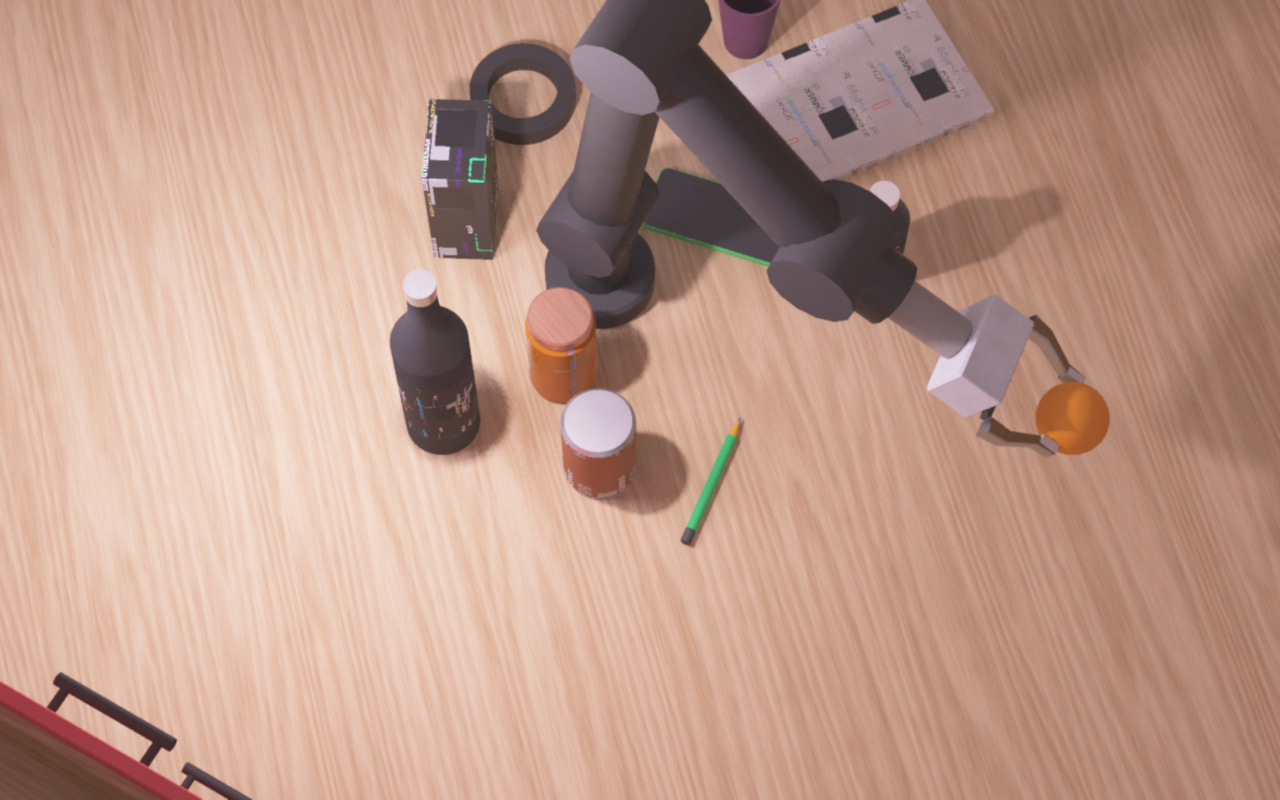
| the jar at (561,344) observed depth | 237 centimeters |
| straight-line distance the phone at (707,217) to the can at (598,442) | 34 centimeters |
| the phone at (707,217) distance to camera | 257 centimeters |
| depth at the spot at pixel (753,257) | 255 centimeters |
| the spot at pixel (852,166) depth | 259 centimeters |
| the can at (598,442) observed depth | 235 centimeters |
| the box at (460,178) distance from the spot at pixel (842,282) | 46 centimeters |
